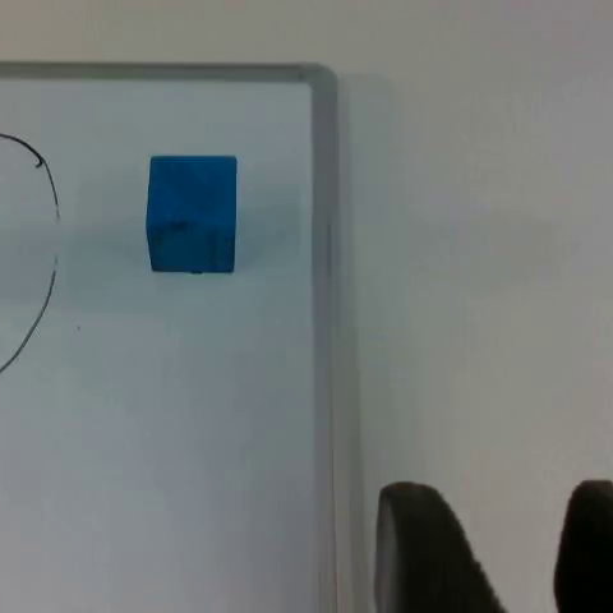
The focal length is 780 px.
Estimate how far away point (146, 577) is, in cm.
38.0
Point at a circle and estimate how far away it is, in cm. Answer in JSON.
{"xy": [55, 254], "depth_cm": 47.0}
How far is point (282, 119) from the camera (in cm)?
51.4
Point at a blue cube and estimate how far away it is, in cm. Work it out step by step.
Position in the image: (193, 215)
Edge pixels: (191, 156), (191, 272)
Span in the image = 272 − 156 = 116 px
Real span ≈ 6.7 cm
Depth = focal length × real span ÷ span in the image = 780 × 6.7 ÷ 116 = 45.1 cm
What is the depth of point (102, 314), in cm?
44.9
